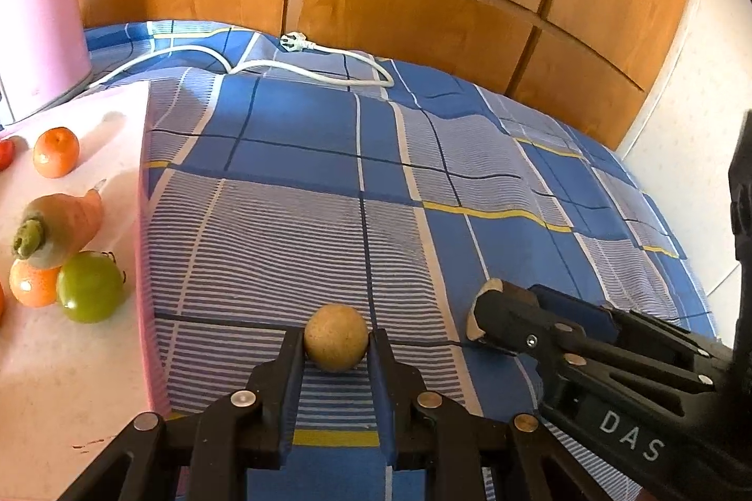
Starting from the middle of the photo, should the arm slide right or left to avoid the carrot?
Right.
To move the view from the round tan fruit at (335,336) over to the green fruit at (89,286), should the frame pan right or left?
Left.
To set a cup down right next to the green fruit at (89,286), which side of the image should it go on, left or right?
Left.
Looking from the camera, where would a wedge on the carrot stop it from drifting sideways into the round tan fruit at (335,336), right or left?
Right.
